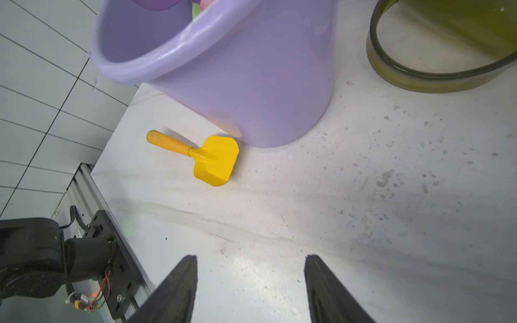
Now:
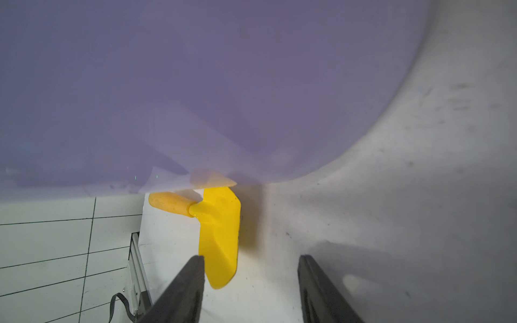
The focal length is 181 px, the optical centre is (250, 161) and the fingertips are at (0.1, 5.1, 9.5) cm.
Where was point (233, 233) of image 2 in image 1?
[227, 168]
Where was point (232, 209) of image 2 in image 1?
[230, 156]
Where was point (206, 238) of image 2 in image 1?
[202, 170]
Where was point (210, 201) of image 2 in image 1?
[209, 149]
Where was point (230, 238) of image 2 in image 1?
[224, 170]
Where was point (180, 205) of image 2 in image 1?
[181, 146]
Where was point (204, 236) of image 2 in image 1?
[199, 168]
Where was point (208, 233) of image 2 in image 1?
[203, 168]
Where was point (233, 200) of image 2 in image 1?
[233, 150]
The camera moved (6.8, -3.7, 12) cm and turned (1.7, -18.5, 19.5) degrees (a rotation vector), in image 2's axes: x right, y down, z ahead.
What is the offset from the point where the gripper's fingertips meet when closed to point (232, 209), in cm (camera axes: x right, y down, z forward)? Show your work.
Same point in image 1: (230, 156)
Lens distortion: small
With the camera's turn undone = (230, 156) rotated by (-1.7, 18.5, -19.5) degrees = (288, 158)
Shift in x = 288 - 232 = 56 px
Pixels from centre = 288 - 250 = 38 px
Depth = (focal length * move right - pixels from centre * move ahead) / shift = (181 * 6.8 - 38 * 12) / 56 = (1230.8 - 456) / 56 = 774.8 / 56 = 13.8 cm
Right of the camera ~ -1.4 cm
Down from the camera ~ 3.4 cm
From the fingertips = (right, down, depth) - fingertips = (-1.4, 3.4, 13.8) - (0.1, 5.1, 9.5) = (-1.5, -1.7, 4.3) cm
Would closing now pinch that exact spot? no
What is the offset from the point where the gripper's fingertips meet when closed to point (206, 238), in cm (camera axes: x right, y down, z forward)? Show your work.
Same point in image 1: (202, 170)
Lens distortion: small
With the camera's turn undone = (202, 170) rotated by (-1.7, 18.5, -19.5) degrees = (267, 180)
Shift in x = 267 - 206 = 61 px
Pixels from centre = 267 - 250 = 17 px
Depth = (focal length * move right - pixels from centre * move ahead) / shift = (181 * 6.8 - 17 * 12) / 61 = (1230.8 - 204) / 61 = 1026.8 / 61 = 16.8 cm
Right of the camera ~ -4.1 cm
Down from the camera ~ 6.7 cm
From the fingertips = (right, down, depth) - fingertips = (-4.1, 6.7, 16.8) - (0.1, 5.1, 9.5) = (-4.2, 1.6, 7.3) cm
Would closing now pinch that exact spot? no
